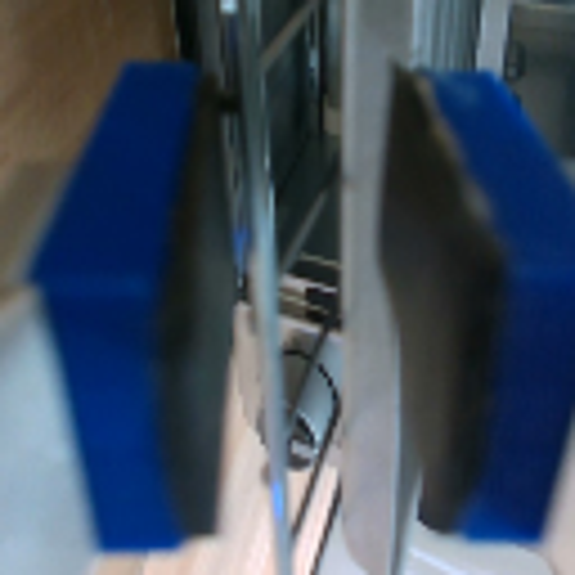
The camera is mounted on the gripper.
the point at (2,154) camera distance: 13.7 cm
